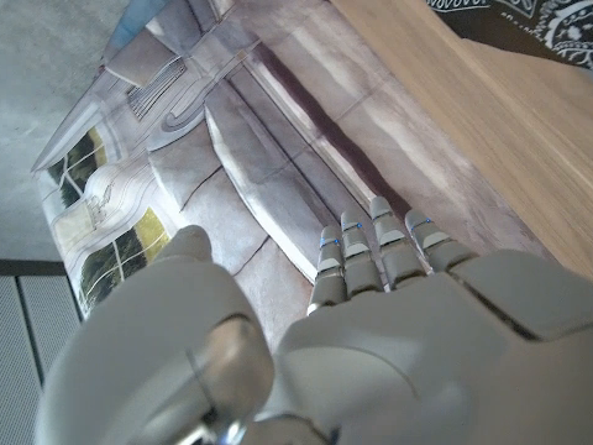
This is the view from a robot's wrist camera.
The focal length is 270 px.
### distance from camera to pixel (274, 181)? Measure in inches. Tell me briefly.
Its depth is about 21.9 in.

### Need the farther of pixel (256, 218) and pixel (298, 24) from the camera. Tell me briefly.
The more distant is pixel (298, 24).

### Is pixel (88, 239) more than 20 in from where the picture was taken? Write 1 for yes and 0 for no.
1

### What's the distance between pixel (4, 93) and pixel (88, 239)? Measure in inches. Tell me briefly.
19.6 in or so.

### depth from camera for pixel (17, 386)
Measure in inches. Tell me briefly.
42.7 in from the camera.

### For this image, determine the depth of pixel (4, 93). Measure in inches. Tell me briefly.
About 33.5 in from the camera.

